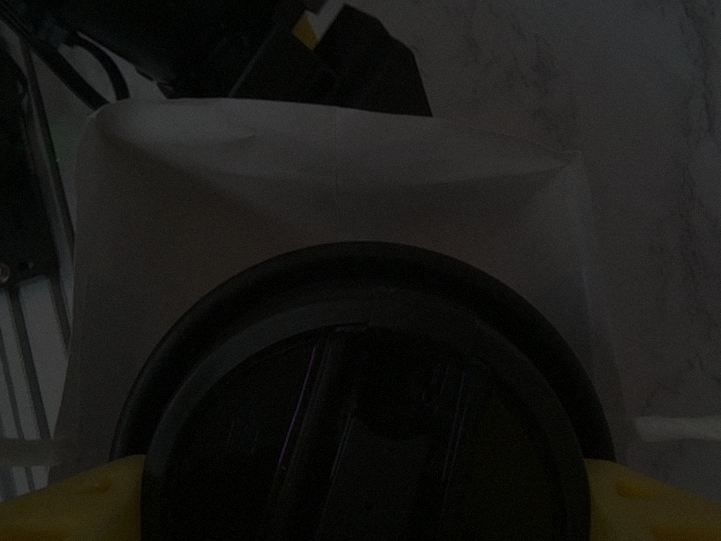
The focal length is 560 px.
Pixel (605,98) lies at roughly 41.5 centimeters from the camera.
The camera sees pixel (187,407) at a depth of 8.2 centimeters.
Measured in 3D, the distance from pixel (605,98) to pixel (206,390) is 41.7 centimeters.
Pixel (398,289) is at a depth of 8.4 centimeters.
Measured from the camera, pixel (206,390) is 8.2 centimeters away.
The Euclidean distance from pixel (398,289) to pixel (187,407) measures 3.6 centimeters.
